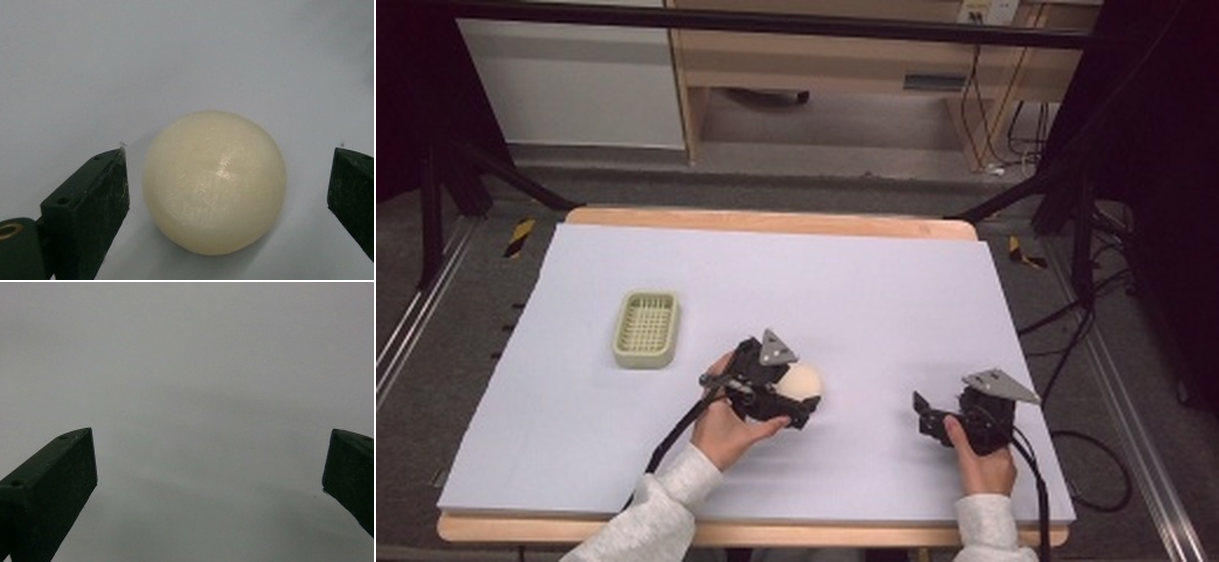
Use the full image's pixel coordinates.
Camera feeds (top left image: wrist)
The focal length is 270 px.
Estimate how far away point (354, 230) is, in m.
0.084
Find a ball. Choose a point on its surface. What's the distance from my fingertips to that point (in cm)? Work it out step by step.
Where the fingertips would meet: pixel (223, 166), depth ~ 11.4 cm
Ball: pixel (214, 182), depth ~ 11.2 cm
Ahead = object depth - fingertip depth = 11.2 - 11.4 = -0.2 cm
Right of the fingertips ~ -0.4 cm
Down from the fingertips ~ 0.7 cm
Total distance = sqrt(ahead**2 + right**2 + down**2) = sqrt((-0.2)**2 + (-0.4)**2 + 0.7**2) = 0.8 cm
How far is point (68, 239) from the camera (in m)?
0.065
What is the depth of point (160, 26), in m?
0.213
